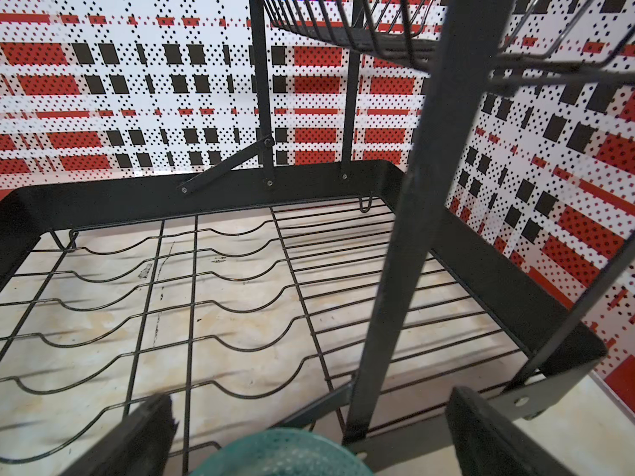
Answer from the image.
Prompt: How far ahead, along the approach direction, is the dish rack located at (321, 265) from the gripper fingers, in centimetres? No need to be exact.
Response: 21 cm in the pointing direction.

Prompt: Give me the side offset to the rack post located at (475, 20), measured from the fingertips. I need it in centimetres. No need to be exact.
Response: Estimate: 3 cm right.

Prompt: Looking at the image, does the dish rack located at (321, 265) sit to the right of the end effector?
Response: Yes

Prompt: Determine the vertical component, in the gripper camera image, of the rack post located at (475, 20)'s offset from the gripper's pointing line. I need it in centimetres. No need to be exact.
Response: It's 10 cm up.

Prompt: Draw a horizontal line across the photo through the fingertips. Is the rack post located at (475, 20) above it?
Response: Yes.

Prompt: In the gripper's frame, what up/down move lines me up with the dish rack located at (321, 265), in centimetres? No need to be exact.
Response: Move the gripper 7 cm down.

